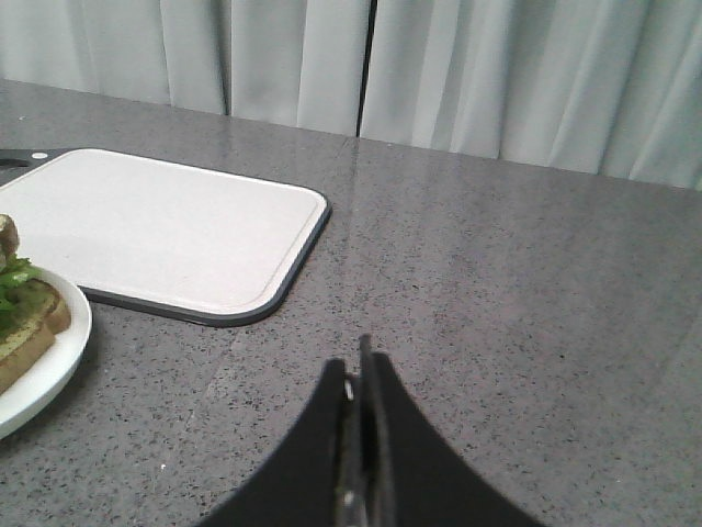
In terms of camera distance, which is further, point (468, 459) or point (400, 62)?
point (400, 62)

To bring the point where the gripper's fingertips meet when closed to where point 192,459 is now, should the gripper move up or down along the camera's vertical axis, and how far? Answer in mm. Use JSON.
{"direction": "down", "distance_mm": 82}

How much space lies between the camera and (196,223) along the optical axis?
0.503 m

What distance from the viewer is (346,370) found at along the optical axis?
105mm

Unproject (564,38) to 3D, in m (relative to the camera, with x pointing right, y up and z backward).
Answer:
(0.262, 0.256, -0.659)

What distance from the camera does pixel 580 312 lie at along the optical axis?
0.453m

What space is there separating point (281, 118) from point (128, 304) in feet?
1.529

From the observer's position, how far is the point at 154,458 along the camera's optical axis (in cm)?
29.5

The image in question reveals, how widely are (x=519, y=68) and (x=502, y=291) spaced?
1.165 ft

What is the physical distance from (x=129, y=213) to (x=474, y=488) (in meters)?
0.494

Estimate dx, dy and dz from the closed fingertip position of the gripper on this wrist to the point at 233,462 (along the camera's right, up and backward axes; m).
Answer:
(-0.066, -0.084, -0.182)

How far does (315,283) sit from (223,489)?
19.6 cm

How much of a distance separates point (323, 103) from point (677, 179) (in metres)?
0.485

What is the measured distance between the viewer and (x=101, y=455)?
0.294 meters

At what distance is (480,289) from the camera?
468mm

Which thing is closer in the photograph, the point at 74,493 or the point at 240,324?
the point at 74,493

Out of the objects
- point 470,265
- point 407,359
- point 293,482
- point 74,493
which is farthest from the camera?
point 470,265

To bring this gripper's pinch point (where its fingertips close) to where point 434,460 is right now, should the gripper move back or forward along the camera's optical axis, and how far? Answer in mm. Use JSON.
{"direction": "back", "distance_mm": 42}

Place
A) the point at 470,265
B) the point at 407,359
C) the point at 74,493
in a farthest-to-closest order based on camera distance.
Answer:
the point at 470,265 → the point at 407,359 → the point at 74,493

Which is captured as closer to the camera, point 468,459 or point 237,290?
point 468,459

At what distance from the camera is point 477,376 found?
37.5 cm

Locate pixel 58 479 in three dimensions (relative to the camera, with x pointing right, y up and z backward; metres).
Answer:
(-0.148, -0.117, -0.280)

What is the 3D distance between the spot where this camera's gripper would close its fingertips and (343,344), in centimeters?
27.5

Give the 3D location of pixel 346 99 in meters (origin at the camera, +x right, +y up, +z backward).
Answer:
(-0.002, 0.214, -0.764)

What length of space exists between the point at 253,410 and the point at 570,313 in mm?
274

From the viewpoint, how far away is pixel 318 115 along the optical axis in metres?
0.782

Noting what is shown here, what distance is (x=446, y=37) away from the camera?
68.4 cm
